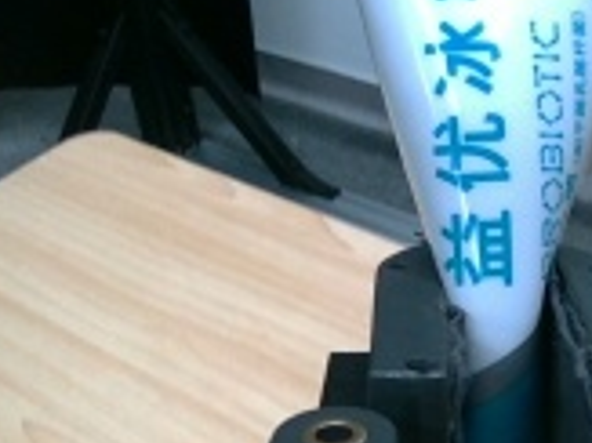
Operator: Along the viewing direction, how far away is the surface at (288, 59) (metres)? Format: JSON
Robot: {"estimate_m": 1.705}
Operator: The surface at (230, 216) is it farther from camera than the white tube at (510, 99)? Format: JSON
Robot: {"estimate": true}
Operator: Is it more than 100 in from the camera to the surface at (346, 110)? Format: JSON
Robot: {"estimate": false}
